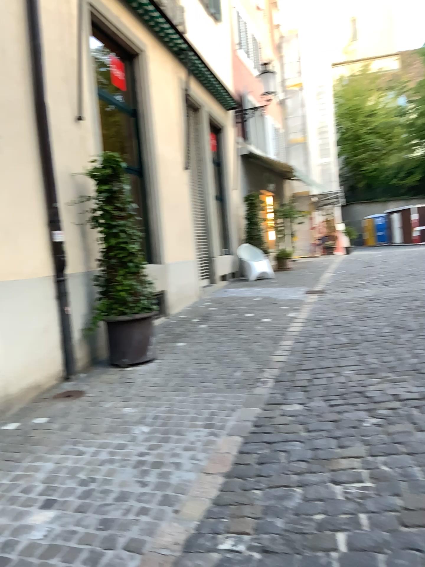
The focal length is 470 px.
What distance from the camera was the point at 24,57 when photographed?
161 inches

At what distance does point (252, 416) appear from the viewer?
3.34m

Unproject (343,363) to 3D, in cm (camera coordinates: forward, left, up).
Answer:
(422, -118, -77)

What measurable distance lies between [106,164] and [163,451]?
9.92 feet

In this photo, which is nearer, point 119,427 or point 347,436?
point 347,436

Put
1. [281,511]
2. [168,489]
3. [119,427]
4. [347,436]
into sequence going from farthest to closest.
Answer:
[119,427]
[347,436]
[168,489]
[281,511]

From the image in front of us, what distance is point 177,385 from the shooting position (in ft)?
13.4

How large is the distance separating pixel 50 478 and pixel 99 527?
2.09 ft

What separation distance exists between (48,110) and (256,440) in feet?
10.9

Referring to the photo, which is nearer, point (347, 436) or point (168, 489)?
point (168, 489)

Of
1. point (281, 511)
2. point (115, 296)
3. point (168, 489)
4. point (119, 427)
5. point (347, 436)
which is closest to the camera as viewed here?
point (281, 511)

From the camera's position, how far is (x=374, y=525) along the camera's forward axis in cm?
201

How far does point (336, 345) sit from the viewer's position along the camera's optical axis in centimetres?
478

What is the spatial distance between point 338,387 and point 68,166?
128 inches

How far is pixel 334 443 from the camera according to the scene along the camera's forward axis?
109 inches

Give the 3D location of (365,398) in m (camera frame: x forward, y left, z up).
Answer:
(3.37, -1.10, -0.86)

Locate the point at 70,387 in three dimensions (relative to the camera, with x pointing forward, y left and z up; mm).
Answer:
(4195, 1249, -979)

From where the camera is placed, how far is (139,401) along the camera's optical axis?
3.81 metres

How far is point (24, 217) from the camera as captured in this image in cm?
398

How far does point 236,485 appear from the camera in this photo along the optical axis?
249 cm

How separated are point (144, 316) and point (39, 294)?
3.56 feet

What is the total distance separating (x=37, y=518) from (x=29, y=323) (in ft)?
6.22

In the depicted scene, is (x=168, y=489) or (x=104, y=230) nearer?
(x=168, y=489)
